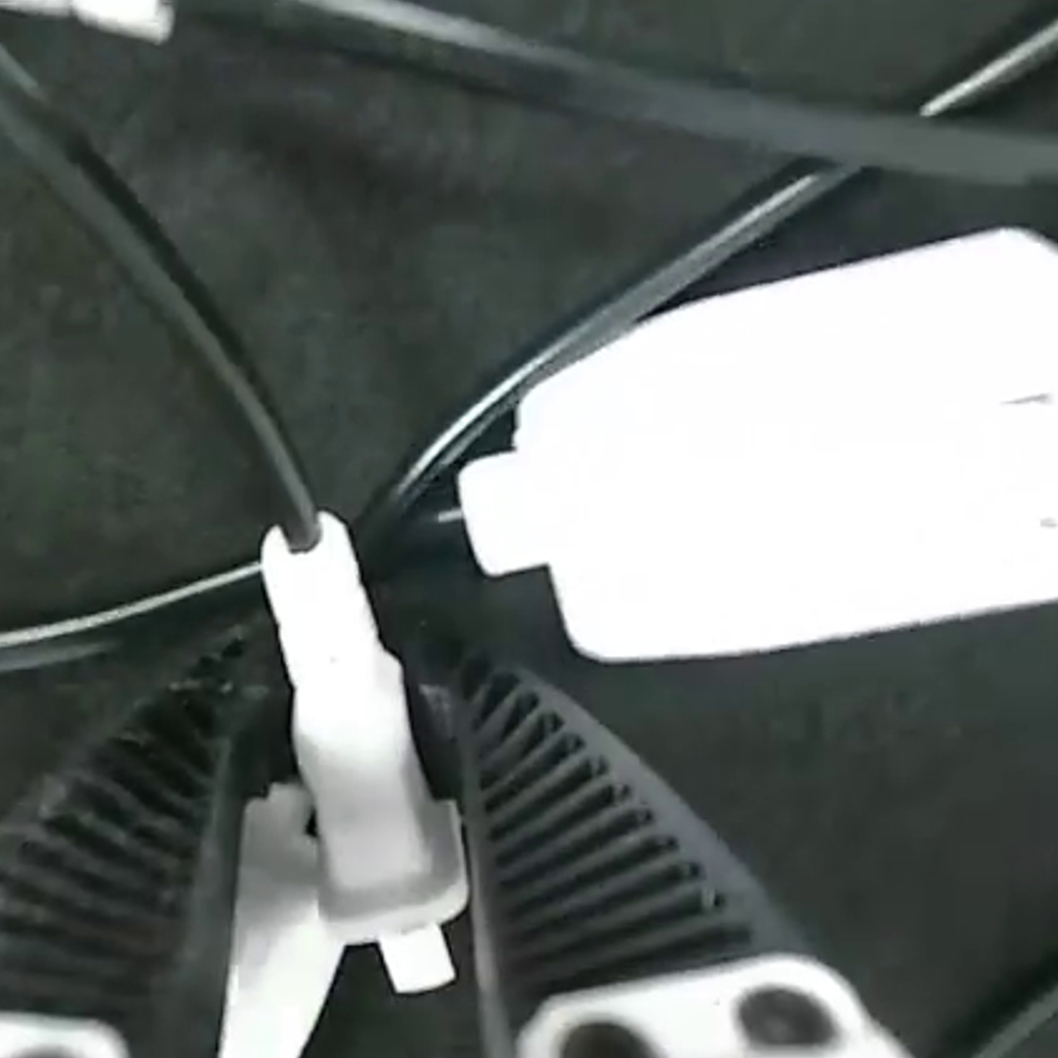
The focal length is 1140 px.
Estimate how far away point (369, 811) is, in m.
0.12
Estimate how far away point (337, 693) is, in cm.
11.6
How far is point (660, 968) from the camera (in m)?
0.08
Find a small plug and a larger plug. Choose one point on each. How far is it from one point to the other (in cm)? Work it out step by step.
Small plug: at (369, 838), depth ≈ 11.6 cm
Larger plug: at (816, 462), depth ≈ 10.4 cm
Offset across the image ≈ 5.6 cm
Depth offset = 11.6 − 10.4 = 1.2 cm
Distance = √(offset across the image² + depth offset²) = √(5.6² + 1.2²) = 5.7 cm
